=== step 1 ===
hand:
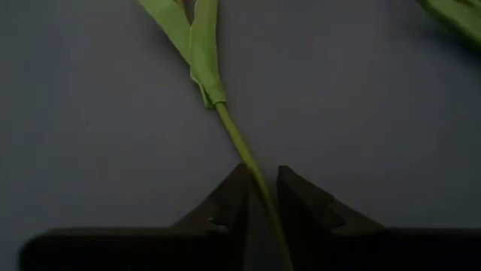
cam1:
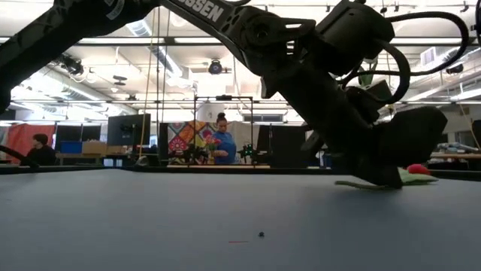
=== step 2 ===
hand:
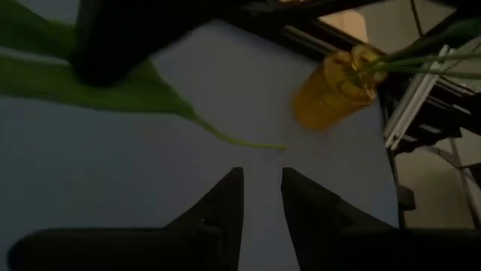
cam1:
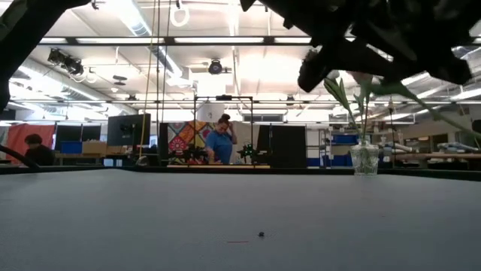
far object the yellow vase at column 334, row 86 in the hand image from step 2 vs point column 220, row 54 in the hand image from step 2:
Point column 220, row 54 in the hand image from step 2.
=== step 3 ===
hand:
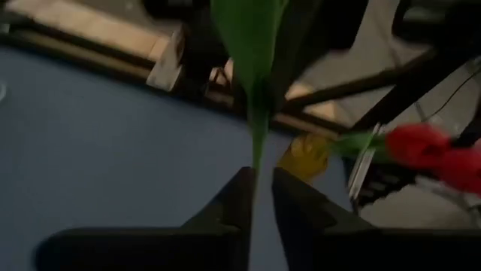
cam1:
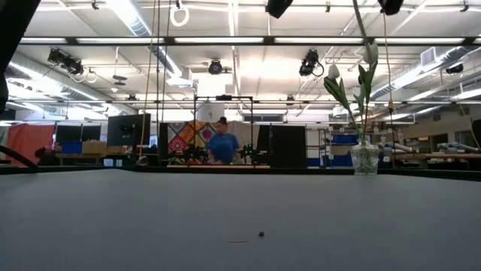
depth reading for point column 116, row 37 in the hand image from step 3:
53.6 cm.
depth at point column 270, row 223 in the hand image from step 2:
24.5 cm.
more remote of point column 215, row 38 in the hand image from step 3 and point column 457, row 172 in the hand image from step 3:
Point column 215, row 38 in the hand image from step 3.
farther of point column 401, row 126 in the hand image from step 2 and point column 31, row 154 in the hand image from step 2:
Point column 401, row 126 in the hand image from step 2.
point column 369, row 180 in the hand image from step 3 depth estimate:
60.7 cm.
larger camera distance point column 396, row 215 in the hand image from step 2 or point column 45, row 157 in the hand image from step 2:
Point column 396, row 215 in the hand image from step 2.
